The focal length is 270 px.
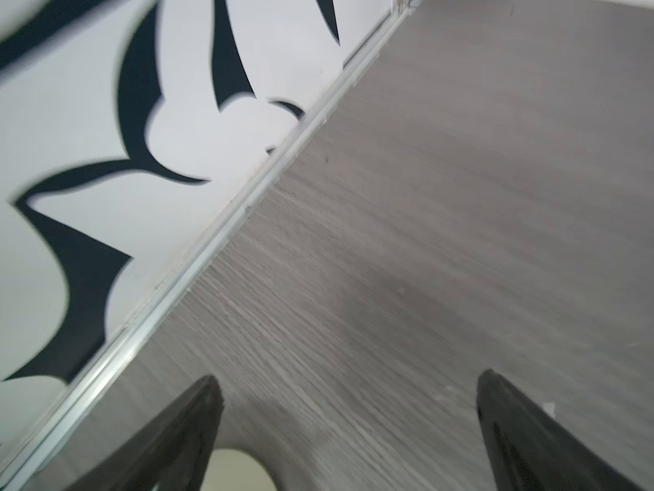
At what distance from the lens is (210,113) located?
0.859ft

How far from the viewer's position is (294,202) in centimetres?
25.1

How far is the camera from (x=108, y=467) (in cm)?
6.5

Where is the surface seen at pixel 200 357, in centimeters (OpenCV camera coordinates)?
(-9.2, 7.6, 20.9)

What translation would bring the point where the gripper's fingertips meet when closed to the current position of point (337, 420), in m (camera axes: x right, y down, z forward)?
(0.001, 0.050, 0.070)

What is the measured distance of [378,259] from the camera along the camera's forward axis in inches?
8.18

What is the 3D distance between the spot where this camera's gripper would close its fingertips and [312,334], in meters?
0.099

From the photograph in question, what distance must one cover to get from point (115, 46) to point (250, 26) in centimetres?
11.6

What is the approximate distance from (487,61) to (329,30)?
0.181 metres

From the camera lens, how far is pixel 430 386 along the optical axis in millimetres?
163

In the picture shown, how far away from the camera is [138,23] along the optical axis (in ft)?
0.645

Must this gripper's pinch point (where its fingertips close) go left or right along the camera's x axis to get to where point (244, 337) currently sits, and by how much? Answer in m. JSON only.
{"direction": "left", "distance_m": 0.065}

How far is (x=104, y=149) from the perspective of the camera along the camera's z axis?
21.1cm

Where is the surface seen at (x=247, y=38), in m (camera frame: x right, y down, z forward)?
(-0.074, -0.182, 0.258)

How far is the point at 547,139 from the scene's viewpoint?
0.714 feet

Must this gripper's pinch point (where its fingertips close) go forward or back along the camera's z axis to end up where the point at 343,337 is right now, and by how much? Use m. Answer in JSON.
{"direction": "forward", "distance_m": 0.092}

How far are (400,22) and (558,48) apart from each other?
0.589 feet

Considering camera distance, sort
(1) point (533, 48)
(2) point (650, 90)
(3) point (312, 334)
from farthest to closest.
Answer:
(1) point (533, 48)
(2) point (650, 90)
(3) point (312, 334)

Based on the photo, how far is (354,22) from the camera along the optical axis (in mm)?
340

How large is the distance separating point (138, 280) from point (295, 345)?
17.7 cm

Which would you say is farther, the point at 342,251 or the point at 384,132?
the point at 384,132

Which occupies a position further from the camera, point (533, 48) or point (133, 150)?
point (533, 48)

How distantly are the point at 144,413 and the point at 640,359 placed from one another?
0.315 meters

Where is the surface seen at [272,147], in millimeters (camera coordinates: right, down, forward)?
(-63, -107, 320)

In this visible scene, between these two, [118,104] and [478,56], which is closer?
[118,104]

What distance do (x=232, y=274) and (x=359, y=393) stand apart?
0.436 ft

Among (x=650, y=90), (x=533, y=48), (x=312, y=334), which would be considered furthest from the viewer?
(x=533, y=48)
